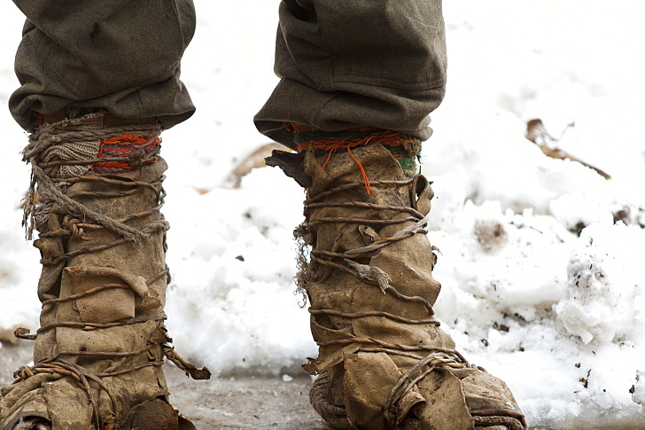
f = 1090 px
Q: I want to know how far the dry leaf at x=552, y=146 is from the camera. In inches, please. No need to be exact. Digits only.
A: 61
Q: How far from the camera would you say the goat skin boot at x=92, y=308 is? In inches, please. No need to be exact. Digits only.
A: 36
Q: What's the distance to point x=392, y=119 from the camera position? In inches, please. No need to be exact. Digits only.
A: 35
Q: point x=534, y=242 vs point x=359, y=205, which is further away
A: point x=534, y=242
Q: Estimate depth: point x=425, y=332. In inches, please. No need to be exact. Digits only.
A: 36
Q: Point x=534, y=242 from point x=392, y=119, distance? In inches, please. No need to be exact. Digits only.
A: 19
